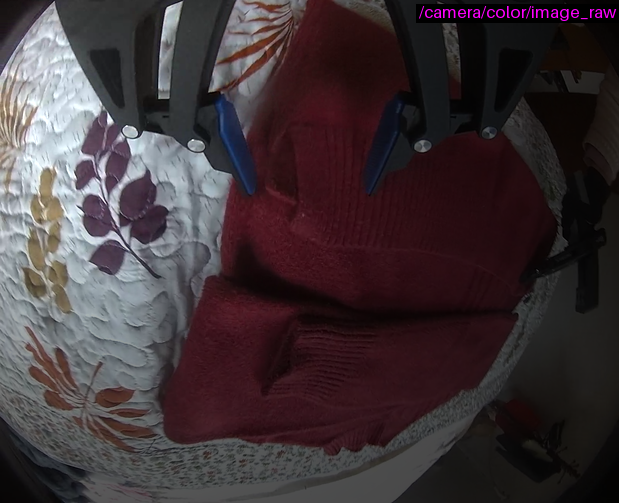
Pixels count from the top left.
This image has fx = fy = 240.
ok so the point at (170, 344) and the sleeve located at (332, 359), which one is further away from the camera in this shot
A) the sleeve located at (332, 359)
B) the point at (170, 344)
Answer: A
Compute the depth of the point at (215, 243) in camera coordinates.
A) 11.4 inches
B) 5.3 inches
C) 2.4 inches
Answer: B
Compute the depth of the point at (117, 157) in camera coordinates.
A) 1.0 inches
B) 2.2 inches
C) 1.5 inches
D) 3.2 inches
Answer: D
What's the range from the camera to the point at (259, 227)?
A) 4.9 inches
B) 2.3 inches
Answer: A
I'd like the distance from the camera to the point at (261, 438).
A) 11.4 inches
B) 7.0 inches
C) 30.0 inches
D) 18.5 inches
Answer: B
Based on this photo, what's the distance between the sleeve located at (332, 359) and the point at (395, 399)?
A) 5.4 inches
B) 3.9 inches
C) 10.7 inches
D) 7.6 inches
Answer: A
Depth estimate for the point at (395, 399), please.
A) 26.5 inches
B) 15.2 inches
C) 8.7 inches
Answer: C
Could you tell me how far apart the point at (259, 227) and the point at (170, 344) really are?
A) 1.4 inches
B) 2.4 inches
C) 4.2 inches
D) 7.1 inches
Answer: C
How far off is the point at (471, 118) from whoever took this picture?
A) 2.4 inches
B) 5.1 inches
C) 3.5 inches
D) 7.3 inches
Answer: A
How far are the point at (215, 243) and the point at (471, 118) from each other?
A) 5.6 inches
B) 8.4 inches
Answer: A
